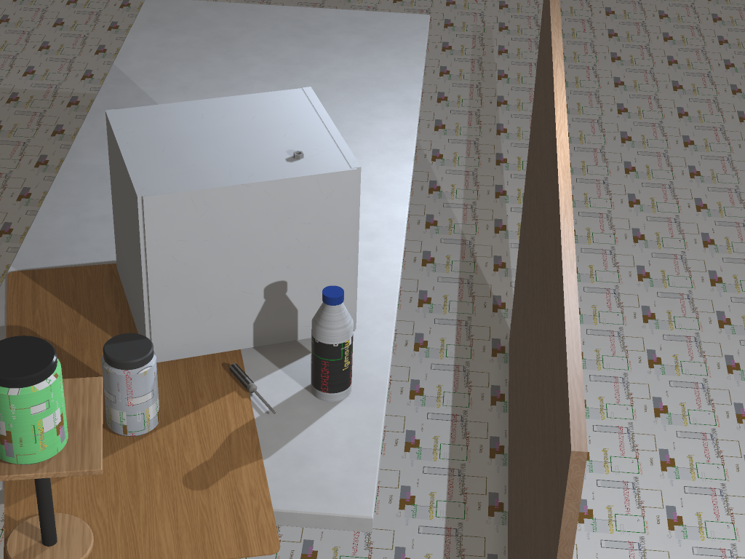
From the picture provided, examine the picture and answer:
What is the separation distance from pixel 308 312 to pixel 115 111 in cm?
41.2

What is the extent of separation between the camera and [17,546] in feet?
6.15

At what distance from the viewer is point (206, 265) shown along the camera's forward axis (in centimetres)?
214.3

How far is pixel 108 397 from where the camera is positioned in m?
2.04

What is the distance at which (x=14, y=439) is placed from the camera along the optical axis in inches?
66.76

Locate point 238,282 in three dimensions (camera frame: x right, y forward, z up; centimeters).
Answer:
(-19.2, 217.6, -0.4)

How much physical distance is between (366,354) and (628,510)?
1212mm

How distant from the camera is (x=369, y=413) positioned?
6.991 feet

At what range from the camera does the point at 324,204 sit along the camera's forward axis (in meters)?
2.15

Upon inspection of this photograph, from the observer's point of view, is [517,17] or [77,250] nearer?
[77,250]

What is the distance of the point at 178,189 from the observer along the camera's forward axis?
2072 millimetres

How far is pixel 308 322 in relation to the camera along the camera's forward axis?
88.77 inches

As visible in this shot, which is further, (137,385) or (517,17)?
(517,17)

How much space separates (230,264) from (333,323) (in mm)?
184

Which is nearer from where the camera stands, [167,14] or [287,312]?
[287,312]

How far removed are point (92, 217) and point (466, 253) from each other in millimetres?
1698

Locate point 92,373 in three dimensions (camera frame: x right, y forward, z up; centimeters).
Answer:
(-40.1, 218.4, -13.4)
